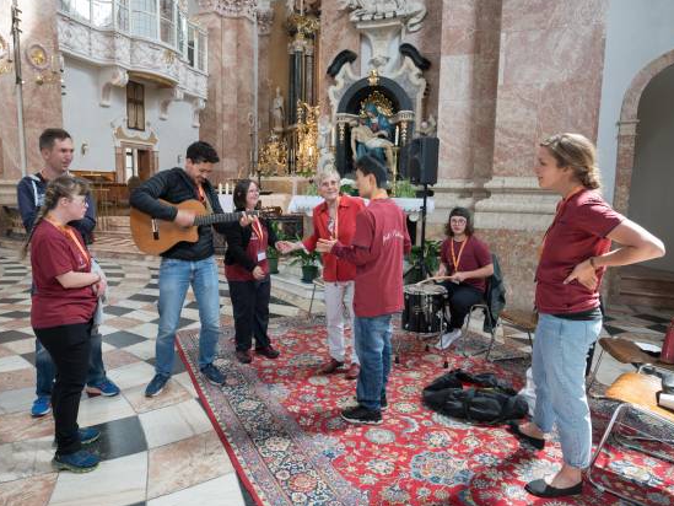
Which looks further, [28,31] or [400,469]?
[28,31]

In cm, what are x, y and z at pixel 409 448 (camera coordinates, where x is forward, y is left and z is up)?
(268, -42, -116)

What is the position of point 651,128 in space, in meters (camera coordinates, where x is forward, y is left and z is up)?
(8.32, -5.63, 2.24)

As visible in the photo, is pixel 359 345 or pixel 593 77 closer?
pixel 359 345

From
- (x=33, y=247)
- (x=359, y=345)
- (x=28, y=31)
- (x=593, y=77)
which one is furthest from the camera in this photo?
(x=28, y=31)

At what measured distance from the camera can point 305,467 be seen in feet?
8.09

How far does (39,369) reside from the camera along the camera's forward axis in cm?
284

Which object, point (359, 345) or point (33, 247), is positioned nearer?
point (33, 247)

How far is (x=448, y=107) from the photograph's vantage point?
7.49 m

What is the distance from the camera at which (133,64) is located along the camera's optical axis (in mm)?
15211

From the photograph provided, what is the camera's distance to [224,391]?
11.0 ft

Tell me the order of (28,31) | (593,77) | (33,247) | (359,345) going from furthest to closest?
(28,31), (593,77), (359,345), (33,247)

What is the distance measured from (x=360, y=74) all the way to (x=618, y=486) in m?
10.3

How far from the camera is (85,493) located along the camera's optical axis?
2.17 metres

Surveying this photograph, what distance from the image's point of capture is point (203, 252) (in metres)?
3.22

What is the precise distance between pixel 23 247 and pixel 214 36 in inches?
689

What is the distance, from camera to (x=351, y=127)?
1132 centimetres

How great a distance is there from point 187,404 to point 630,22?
291 inches

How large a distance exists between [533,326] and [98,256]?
8.65m

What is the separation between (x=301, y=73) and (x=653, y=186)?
40.3 feet

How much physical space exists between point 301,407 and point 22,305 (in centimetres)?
445

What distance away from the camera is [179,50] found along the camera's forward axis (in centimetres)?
1668

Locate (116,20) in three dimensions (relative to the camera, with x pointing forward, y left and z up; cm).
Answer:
(1452, 732, 769)
